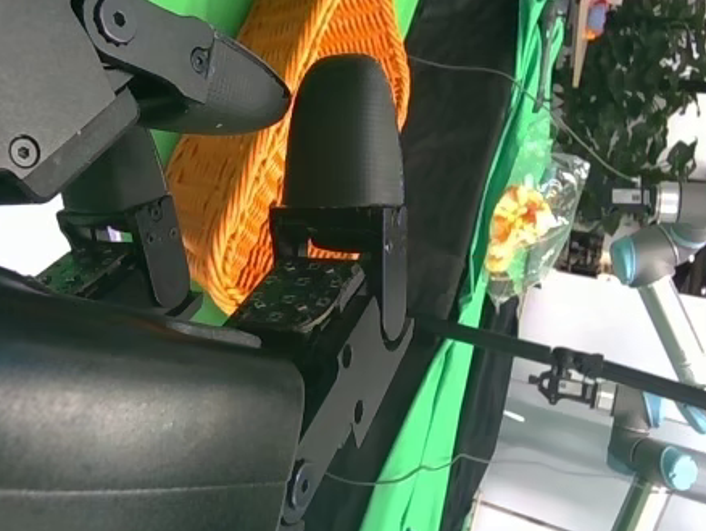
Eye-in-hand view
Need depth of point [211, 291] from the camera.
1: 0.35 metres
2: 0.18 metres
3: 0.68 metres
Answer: 1
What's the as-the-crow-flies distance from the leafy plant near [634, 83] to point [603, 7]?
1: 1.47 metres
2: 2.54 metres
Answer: 1
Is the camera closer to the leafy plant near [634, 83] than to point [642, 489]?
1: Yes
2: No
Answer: 2
